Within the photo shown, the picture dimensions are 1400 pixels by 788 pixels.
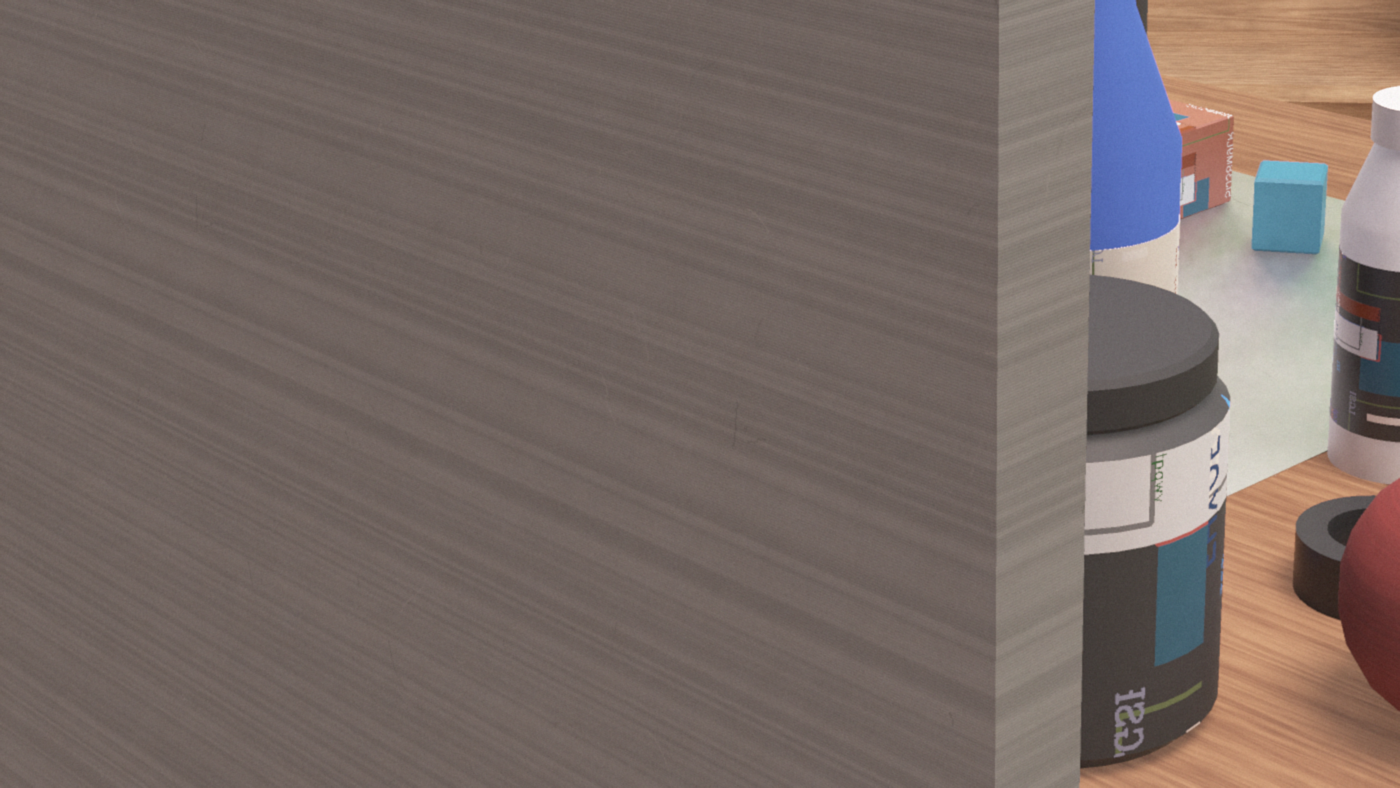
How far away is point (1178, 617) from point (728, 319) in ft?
0.998

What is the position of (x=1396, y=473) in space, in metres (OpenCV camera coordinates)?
(0.225, 0.026, 0.854)

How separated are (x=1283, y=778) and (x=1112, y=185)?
0.167 m

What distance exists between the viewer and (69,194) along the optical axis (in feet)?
1.880

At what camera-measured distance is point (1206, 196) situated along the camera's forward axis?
43.68 inches

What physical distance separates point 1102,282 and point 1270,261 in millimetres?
352

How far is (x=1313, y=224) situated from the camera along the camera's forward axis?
3.453ft

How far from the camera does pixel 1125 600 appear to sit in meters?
0.678

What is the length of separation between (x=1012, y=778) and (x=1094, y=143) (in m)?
0.352

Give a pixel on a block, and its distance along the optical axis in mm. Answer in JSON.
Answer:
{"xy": [1289, 207], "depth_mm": 1053}

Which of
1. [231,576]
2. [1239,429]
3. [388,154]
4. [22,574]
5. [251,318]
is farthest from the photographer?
[1239,429]

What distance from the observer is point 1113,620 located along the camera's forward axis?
0.679 metres

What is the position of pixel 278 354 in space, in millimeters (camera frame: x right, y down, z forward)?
(-84, -8, 526)

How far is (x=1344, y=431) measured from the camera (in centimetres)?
86.2

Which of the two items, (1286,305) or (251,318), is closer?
(251,318)

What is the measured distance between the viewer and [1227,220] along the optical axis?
1100 mm

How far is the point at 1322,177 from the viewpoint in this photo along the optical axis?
1.052 metres

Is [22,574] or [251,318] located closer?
[251,318]
